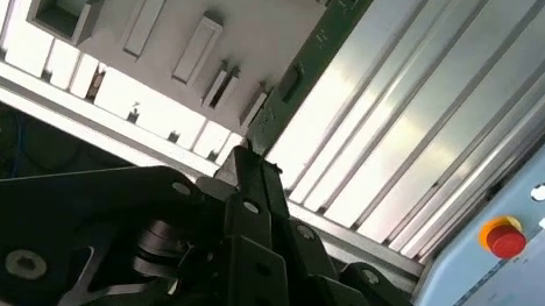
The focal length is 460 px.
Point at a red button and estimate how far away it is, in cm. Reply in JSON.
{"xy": [505, 241], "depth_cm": 39.9}
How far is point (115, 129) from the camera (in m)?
0.417
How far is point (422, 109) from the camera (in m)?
0.394
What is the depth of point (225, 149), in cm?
42.3
